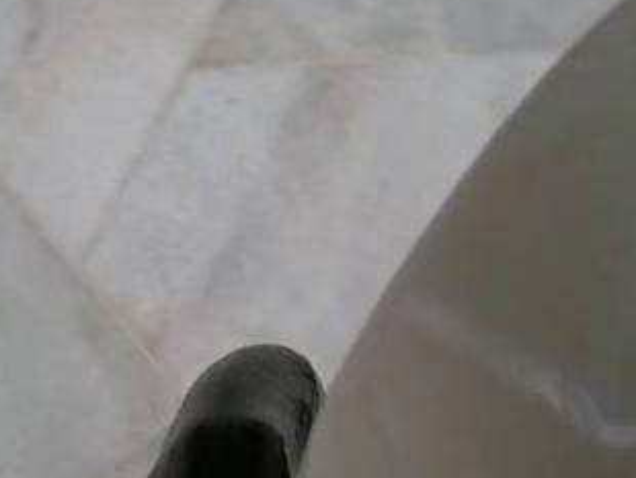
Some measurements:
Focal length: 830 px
The camera's distance to pixel (78,448) comes out to 24.7 inches.
The distance from the camera to pixel (175,56) is 27.5 inches.
Along the camera's viewing axis, pixel (177,42) is 27.6 inches out.
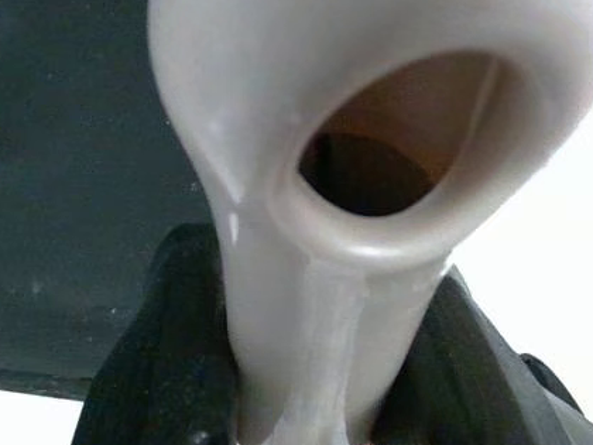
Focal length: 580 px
The camera's distance to pixel (566,125) comes out to 2.5 inches.
The distance from the camera to pixel (184,319) is 2.6 inches.
Along the camera's viewing axis, pixel (316,431) is 2.9 inches out.
